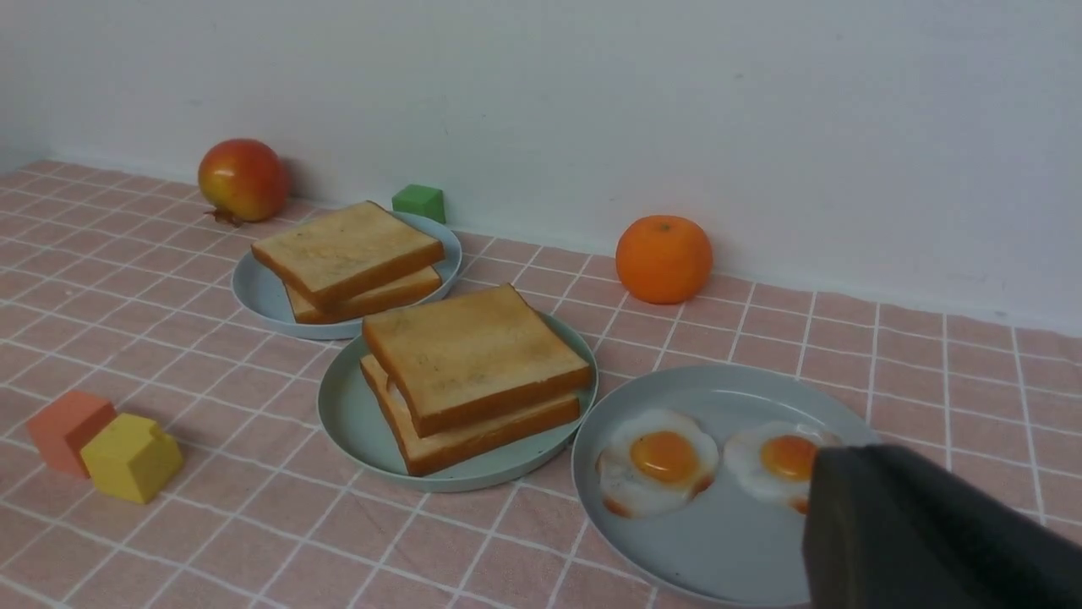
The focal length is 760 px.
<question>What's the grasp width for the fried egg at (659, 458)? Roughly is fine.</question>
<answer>0.08 m</answer>
